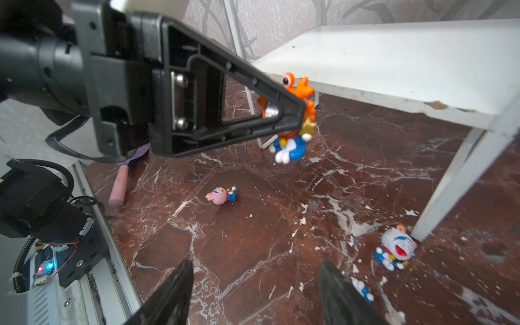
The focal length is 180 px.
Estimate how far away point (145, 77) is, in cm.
8.7
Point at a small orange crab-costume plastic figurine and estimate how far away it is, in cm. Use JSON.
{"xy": [288, 146], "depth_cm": 12.4}
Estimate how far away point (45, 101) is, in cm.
12.2
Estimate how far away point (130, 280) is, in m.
0.28
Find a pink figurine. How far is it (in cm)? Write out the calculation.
Pixel: (221, 195)
Edges: (205, 197), (235, 194)
Apparent span = √((235 - 205)² + (197 - 194)²) = 30 px
True span ≈ 5.2 cm
Distance = focal length · true span / apparent span = 180 · 5.2 / 30 = 31.2 cm
